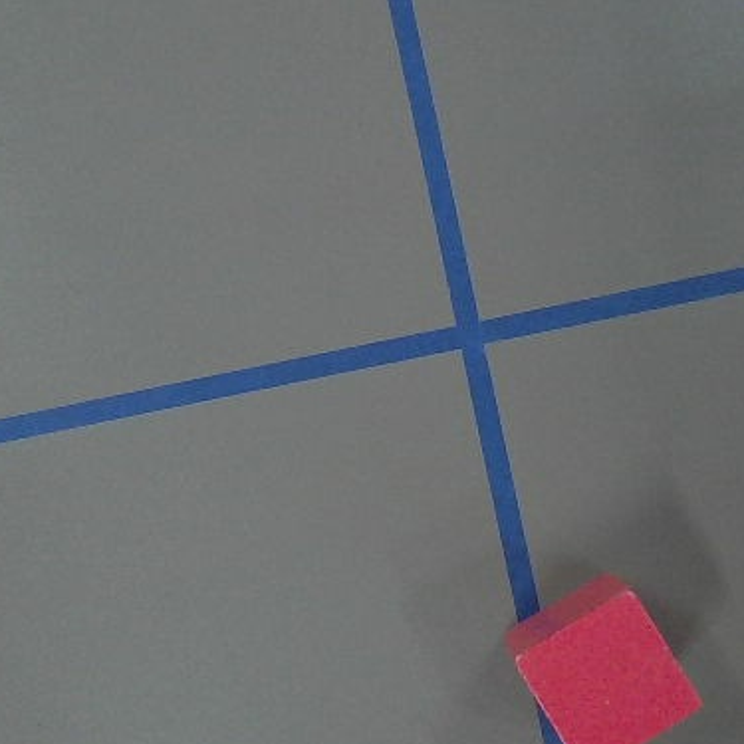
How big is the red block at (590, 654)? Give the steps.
Physical span ≈ 6.0 cm
Opposite edges: (558, 601), (644, 742)
Span in pixels = √((644 - 558)² + (742 - 601)²) = 165 px
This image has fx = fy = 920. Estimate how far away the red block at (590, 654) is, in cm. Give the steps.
Distance = focal length × physical span / span in pixels = 920 × 6.0 / 165 = 33.5 cm
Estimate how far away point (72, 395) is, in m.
0.39
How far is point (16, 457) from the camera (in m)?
0.39
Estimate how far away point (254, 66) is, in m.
0.40
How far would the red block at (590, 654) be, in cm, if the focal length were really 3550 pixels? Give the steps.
Distance = focal length × physical span / span in pixels = 3550 × 6.0 / 165 = 129.1 cm
